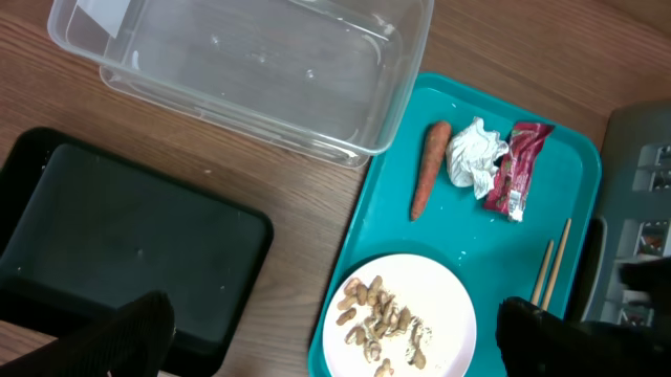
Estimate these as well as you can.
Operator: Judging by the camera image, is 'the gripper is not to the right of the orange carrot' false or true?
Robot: true
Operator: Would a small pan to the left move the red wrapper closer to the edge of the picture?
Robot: yes
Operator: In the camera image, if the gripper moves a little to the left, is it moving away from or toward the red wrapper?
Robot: away from
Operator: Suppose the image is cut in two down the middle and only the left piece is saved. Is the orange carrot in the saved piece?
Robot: no
